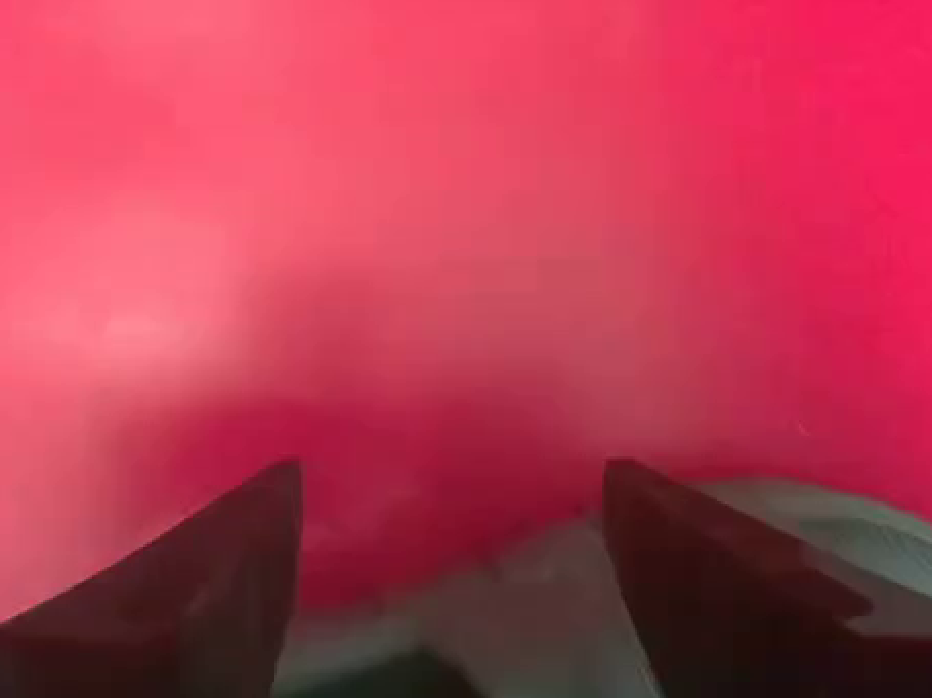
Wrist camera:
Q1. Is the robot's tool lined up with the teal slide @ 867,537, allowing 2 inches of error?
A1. No.

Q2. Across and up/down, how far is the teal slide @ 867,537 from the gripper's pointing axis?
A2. 3.8 inches right, then 1.3 inches down.

